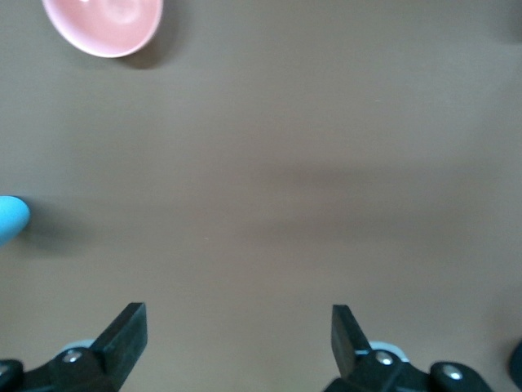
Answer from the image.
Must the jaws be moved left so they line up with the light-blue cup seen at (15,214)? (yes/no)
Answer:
yes
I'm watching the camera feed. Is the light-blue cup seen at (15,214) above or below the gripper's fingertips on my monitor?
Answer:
above
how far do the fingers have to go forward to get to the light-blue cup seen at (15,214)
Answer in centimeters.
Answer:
28.9 centimeters
